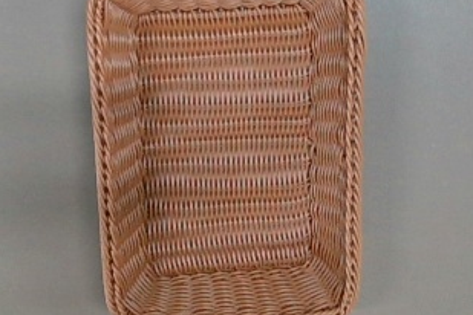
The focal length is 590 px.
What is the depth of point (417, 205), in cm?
61.7
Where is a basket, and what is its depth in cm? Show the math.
Pixel: (225, 69)
Edge pixels: (97, 155), (360, 143)
Size in the image = sqrt((360 - 97)^2 + (155 - 143)^2) = 263 px
Actual size ≈ 24.3 cm
Depth = focal length * actual size / size in the image = 590 * 24.3 / 263 = 54.5 cm
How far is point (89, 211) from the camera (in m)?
0.62
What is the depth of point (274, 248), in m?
0.62
